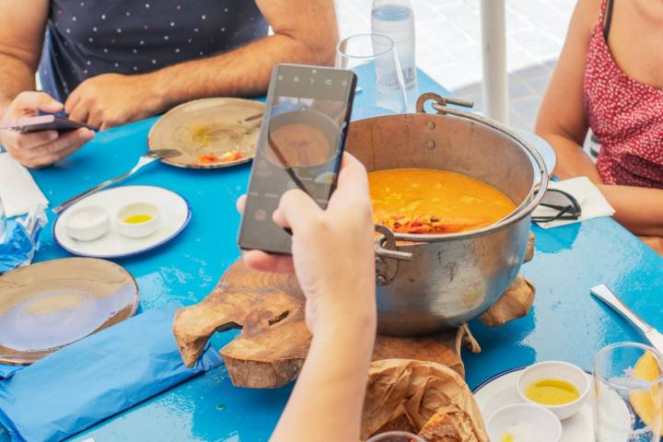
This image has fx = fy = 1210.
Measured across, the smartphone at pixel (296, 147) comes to 0.08 metres.
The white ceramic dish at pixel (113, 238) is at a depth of 1.52 metres.
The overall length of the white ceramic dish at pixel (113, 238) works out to 0.17 metres.
